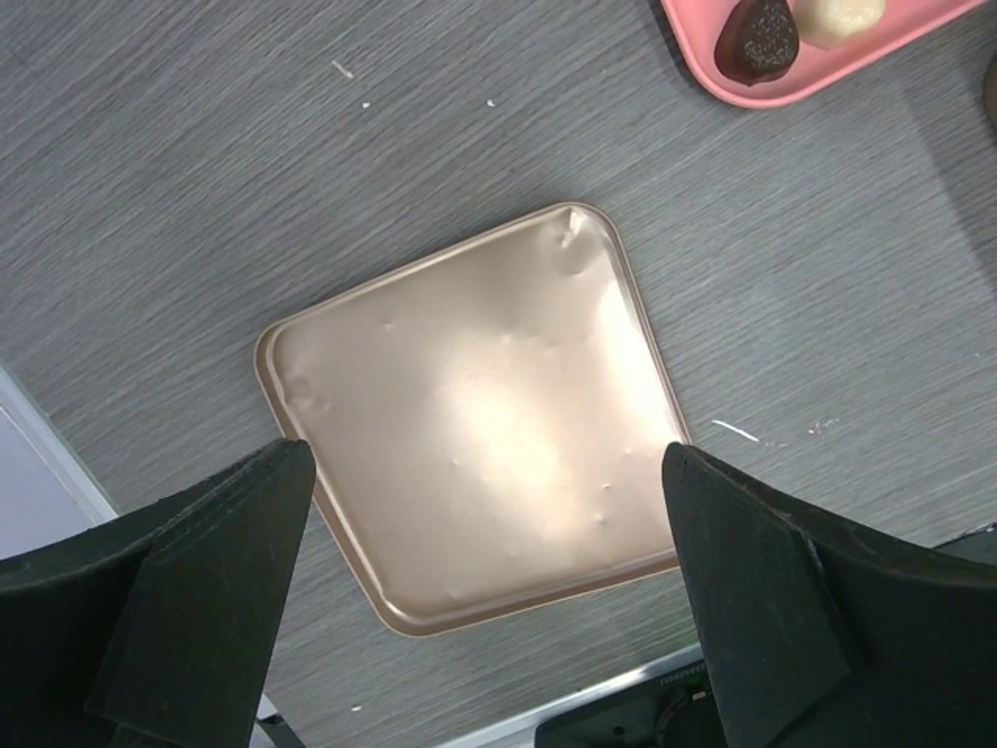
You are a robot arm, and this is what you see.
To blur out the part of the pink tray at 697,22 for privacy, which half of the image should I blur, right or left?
right
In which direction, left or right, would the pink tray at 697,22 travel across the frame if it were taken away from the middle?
right
